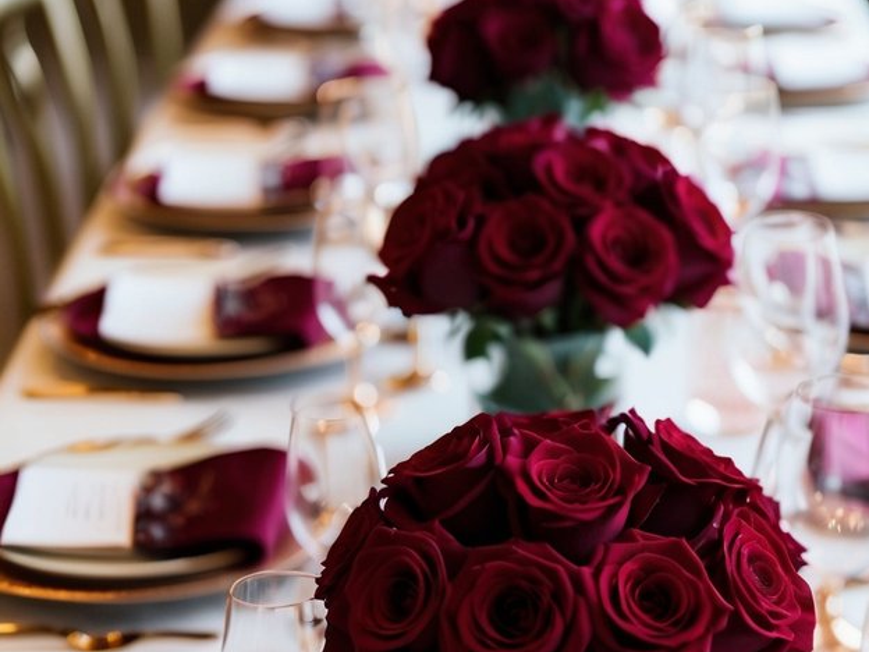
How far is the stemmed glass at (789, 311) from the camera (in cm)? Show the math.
Opposite edges: (779, 212), (769, 413)
Physical size ≈ 17.3 cm
Size in pixels = √((779 − 769)² + (413 − 212)²) = 201 px
Focal length ≈ 1990 px
Depth = focal length × physical size / size in pixels = 1990 × 17.3 / 201 = 171.3 cm
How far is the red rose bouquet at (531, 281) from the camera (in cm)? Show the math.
Opposite edges: (698, 186), (484, 407)
Physical size ≈ 24.5 cm
Size in pixels = √((698 − 484)² + (407 − 186)²) = 308 px
Depth = focal length × physical size / size in pixels = 1990 × 24.5 / 308 = 158.3 cm
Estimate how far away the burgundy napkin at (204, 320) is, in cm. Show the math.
Opposite edges: (64, 316), (343, 316)
Physical size ≈ 29.0 cm
Size in pixels = 343 − 64 = 279 px
Depth = focal length × physical size / size in pixels = 1990 × 29.0 / 279 = 206.8 cm
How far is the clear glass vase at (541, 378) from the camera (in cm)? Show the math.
Opposite edges: (484, 392), (618, 392)
Physical size ≈ 11.8 cm
Size in pixels = 618 − 484 = 134 px
Depth = focal length × physical size / size in pixels = 1990 × 11.8 / 134 = 175.2 cm
